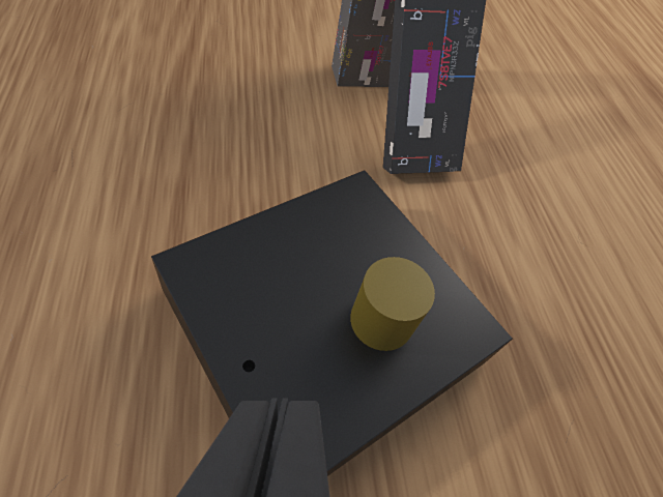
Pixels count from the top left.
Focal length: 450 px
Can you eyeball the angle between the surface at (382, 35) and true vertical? 0 degrees
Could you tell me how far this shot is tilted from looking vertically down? 35 degrees
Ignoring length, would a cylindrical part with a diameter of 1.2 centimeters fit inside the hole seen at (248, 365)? no
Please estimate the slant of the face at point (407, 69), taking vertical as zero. 31 degrees
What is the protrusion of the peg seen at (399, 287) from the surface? 3.6 centimeters
